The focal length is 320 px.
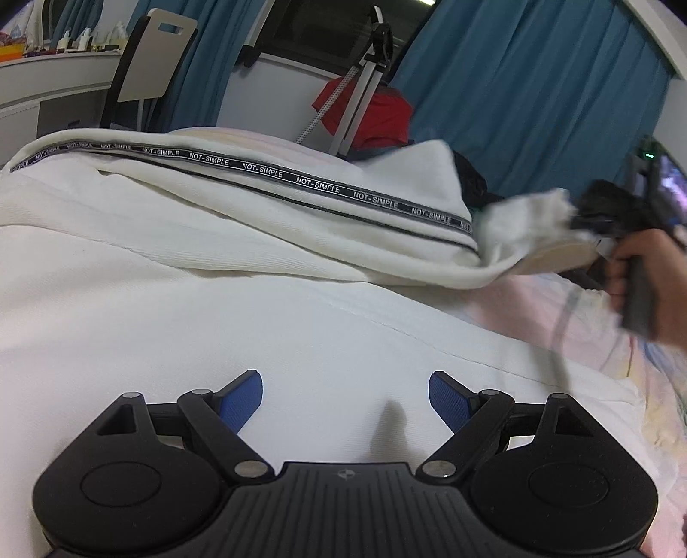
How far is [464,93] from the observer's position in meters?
1.520

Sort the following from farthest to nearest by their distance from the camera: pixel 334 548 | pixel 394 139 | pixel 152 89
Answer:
pixel 394 139 > pixel 152 89 > pixel 334 548

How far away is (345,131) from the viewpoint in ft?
4.024

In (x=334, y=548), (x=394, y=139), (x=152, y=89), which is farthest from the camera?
(x=394, y=139)

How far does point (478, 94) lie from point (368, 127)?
822mm

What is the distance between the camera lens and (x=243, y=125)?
5.426 feet

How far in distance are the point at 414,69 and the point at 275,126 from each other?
2.873 feet

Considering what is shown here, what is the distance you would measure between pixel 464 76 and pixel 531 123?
522 mm

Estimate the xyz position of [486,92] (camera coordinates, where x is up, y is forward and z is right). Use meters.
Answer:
(1.193, 1.496, 0.791)

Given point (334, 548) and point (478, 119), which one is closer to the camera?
point (334, 548)

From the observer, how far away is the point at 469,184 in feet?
4.598

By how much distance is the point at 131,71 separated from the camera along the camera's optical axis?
699 mm

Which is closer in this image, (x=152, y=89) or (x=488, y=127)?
(x=152, y=89)

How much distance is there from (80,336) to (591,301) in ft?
3.231

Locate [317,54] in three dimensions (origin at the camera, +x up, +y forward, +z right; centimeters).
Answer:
(140.0, 146.9, -20.7)

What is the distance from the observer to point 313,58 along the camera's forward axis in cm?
148.0

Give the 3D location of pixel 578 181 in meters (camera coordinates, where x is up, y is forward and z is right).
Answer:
(0.782, 1.705, 1.557)

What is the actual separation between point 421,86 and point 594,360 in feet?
5.541

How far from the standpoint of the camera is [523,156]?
5.478 ft

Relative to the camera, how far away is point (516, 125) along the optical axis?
62.30 inches

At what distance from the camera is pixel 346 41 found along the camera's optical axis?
4.673 feet

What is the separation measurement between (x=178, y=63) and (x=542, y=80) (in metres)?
2.027
